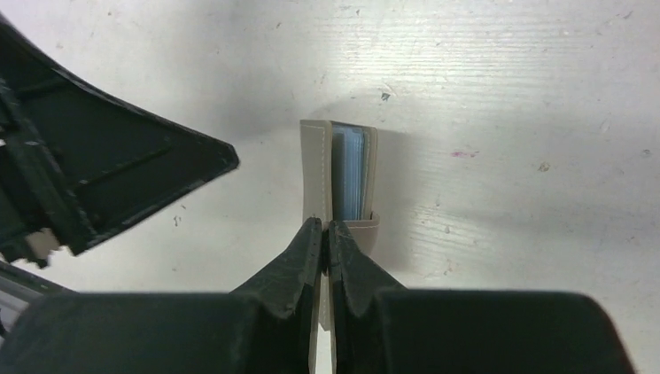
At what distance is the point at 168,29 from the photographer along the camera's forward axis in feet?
0.936

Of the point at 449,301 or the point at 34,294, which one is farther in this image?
the point at 34,294

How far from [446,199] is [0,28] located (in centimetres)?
21.5

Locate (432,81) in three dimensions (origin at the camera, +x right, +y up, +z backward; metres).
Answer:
(0.058, 0.059, -0.215)

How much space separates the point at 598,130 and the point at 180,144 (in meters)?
0.203

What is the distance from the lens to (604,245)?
0.195 metres

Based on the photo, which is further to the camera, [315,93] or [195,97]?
[195,97]

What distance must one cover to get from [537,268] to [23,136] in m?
0.243

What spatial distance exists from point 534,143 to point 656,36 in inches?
2.65

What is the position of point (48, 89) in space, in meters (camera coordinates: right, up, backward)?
(-0.110, 0.038, -0.148)

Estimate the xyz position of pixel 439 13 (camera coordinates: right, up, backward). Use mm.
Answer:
(60, 94, -206)

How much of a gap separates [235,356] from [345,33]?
0.742 ft

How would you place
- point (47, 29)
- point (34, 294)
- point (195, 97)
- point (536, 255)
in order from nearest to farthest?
1. point (536, 255)
2. point (195, 97)
3. point (47, 29)
4. point (34, 294)

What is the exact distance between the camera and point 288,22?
244mm

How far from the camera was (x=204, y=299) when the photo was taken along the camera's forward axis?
0.033m

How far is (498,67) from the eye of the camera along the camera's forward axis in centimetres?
19.9

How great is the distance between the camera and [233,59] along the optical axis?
26.6 cm

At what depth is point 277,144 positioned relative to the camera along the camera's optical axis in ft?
0.867

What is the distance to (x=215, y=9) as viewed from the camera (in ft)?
0.869

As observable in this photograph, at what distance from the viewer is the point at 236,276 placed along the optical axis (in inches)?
11.90

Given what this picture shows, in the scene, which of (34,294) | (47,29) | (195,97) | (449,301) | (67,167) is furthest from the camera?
(34,294)

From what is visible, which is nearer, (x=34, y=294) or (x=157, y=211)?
(x=157, y=211)

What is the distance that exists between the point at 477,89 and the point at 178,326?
20.7 cm
